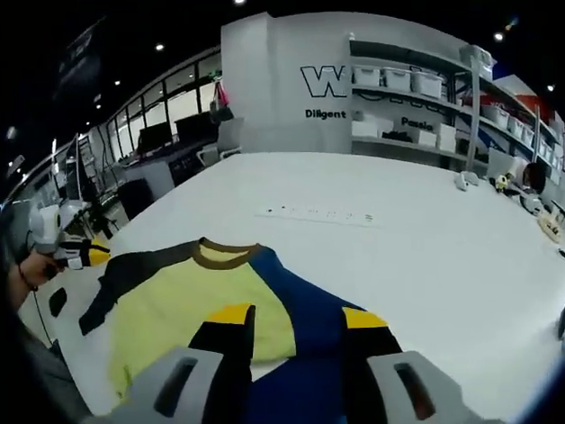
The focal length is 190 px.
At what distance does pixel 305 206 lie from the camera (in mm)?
453

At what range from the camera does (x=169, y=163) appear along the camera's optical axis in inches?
68.49

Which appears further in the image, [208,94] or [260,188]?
[208,94]

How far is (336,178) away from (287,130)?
566 mm

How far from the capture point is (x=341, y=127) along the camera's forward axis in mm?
2208

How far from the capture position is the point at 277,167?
29.36 inches

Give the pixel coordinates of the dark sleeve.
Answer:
(129,275)

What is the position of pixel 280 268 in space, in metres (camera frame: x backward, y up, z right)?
(-0.277, -0.085, -0.004)

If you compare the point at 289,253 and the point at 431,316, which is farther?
the point at 289,253

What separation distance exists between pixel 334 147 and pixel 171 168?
201.3 centimetres

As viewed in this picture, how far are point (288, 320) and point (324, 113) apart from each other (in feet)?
8.164

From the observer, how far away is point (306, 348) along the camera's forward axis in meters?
0.164

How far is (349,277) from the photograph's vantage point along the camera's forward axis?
25.9 centimetres

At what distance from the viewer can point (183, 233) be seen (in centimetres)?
40.1

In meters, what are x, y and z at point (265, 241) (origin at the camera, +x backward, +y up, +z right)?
(-0.354, -0.056, -0.031)

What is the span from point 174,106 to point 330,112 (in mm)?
3072

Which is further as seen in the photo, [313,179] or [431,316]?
[313,179]

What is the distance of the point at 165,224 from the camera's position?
0.446 m

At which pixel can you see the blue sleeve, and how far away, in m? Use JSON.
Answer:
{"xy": [309, 297], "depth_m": 0.213}
